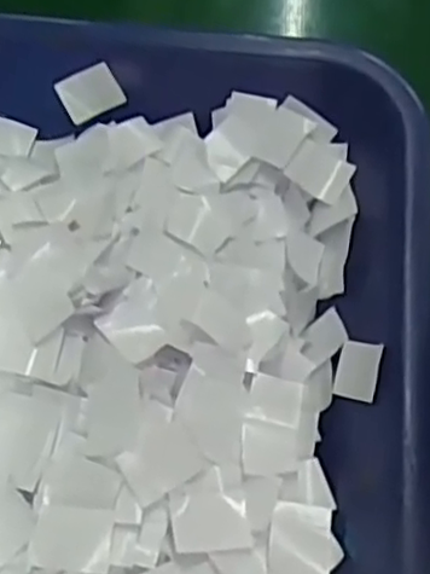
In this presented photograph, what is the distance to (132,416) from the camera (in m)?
0.218

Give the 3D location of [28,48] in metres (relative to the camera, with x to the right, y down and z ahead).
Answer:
(-0.062, -0.080, 0.261)

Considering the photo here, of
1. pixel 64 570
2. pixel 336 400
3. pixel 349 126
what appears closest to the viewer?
pixel 64 570

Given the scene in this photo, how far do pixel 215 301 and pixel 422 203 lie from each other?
65 millimetres

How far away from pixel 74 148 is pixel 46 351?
7.3 cm

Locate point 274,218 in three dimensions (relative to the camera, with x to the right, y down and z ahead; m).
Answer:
(0.019, -0.022, 0.253)

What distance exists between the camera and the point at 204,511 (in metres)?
0.210

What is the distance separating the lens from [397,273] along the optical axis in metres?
0.222

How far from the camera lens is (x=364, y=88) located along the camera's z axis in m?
0.251

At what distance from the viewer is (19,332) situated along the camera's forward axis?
0.743 ft

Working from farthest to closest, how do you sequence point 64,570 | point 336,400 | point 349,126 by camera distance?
point 349,126, point 336,400, point 64,570

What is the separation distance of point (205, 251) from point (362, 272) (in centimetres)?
4.7

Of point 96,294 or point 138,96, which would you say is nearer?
point 96,294

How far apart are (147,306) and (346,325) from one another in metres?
0.057

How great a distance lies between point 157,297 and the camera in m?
0.233

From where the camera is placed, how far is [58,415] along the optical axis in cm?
22.1

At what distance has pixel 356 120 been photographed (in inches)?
10.02

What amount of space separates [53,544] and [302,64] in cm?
16.1

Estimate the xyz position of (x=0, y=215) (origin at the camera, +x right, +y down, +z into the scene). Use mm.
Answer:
(-67, -22, 246)

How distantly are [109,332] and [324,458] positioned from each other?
2.68 inches

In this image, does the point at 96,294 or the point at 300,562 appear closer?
the point at 300,562

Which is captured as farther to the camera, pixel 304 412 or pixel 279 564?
pixel 304 412

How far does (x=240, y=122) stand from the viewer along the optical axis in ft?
0.854
